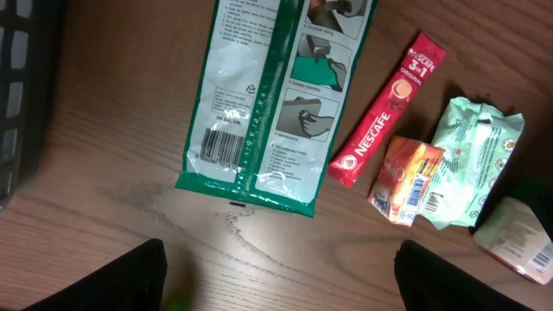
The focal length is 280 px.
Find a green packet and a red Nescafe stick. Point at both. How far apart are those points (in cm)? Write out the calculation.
Green packet: at (477, 135), depth ≈ 26.3 cm
Red Nescafe stick: at (425, 55), depth ≈ 25.7 cm
Difference in the image plane ≈ 9.0 cm
Depth difference = 26.3 - 25.7 = 0.6 cm
Straight-line distance = √(difference in the image plane² + depth difference²) = √(9.0² + 0.6²) = 9.0 cm
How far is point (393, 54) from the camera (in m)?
0.26
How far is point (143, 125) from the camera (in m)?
0.26
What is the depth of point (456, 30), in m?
0.26
